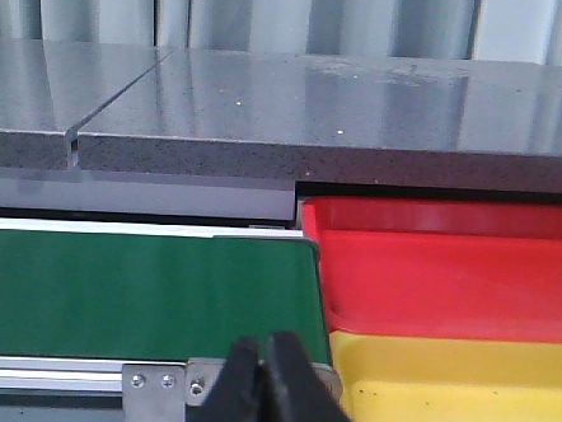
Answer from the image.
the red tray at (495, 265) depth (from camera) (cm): 59.6
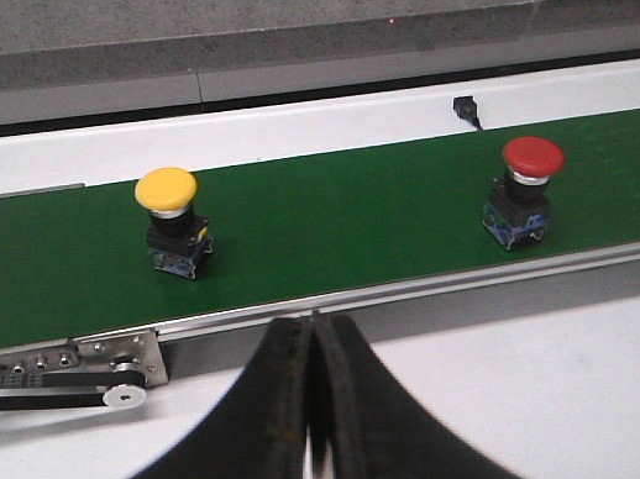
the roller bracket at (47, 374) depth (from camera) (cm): 38.5
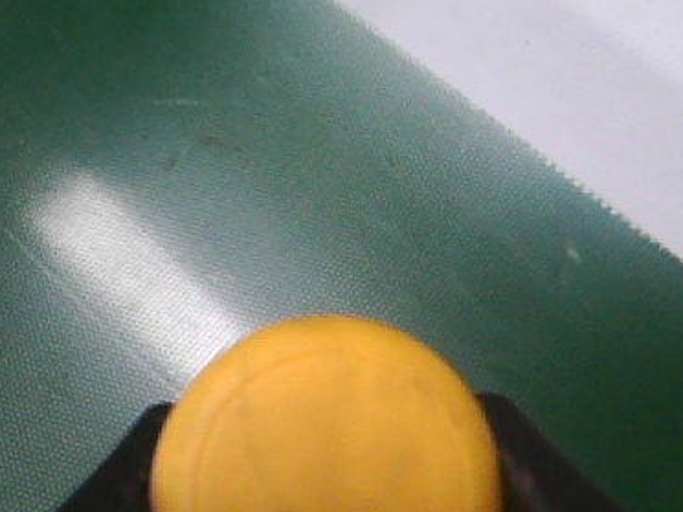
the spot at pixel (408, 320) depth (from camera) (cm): 17.6
